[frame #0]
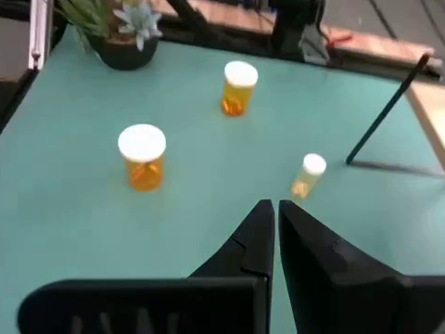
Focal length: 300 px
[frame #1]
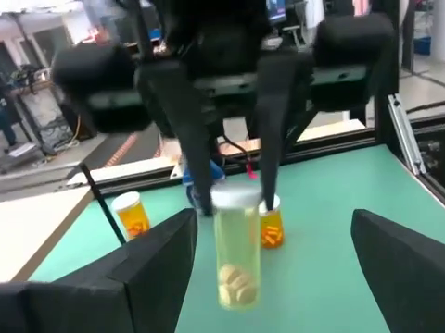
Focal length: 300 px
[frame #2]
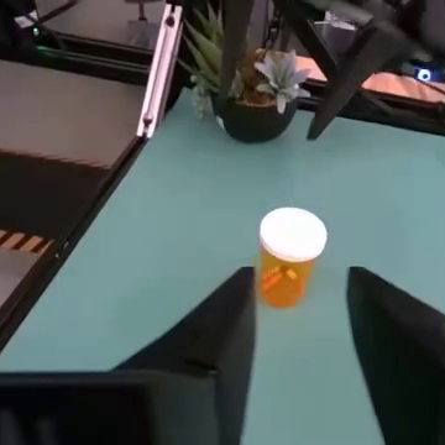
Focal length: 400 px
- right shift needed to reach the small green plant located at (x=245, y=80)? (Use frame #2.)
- no
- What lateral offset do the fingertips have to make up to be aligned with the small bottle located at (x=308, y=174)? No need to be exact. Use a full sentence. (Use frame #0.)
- The off-center distance of the small bottle located at (x=308, y=174) from the gripper centerline is 53 millimetres to the right.
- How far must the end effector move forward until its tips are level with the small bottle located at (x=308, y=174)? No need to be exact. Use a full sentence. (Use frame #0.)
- The axial distance from the jaws to the small bottle located at (x=308, y=174) is 227 millimetres.
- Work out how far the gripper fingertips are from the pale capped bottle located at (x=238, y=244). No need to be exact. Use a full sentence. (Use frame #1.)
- The Euclidean distance from the gripper fingertips to the pale capped bottle located at (x=238, y=244) is 32 millimetres.
